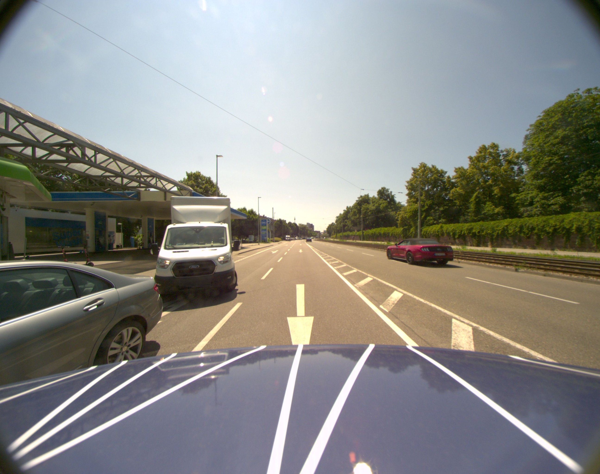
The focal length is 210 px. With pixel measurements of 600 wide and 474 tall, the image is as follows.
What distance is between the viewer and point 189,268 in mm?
5049

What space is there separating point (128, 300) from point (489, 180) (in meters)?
42.8

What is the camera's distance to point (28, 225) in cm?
2102

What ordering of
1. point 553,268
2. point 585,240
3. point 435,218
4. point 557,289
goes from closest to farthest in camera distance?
point 557,289 < point 553,268 < point 585,240 < point 435,218

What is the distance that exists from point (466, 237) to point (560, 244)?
31.3ft

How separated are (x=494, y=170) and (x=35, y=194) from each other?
4360cm

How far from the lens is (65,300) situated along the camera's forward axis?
2.09 m

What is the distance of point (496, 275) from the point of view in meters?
8.53

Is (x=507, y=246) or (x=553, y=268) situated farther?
(x=507, y=246)

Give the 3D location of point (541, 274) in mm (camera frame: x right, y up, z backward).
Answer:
(10244, -1501, -8991)

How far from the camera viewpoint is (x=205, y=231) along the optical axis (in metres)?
6.60

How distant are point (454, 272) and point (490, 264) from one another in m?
4.28

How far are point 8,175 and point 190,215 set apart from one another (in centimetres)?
499

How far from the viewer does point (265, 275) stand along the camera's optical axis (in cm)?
967

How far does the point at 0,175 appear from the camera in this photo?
19.9 ft

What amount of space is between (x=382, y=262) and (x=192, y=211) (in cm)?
1088

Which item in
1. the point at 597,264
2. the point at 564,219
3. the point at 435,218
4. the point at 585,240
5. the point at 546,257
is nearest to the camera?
the point at 597,264

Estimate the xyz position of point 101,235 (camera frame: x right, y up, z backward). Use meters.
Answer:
(-21.86, 0.48, -23.00)

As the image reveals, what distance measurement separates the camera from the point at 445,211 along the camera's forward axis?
1387 inches

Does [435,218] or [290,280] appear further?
[435,218]

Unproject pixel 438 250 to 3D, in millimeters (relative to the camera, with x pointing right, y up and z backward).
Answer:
(5935, -490, -9096)

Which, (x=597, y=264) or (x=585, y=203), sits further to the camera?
(x=585, y=203)

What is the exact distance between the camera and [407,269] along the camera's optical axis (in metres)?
10.1
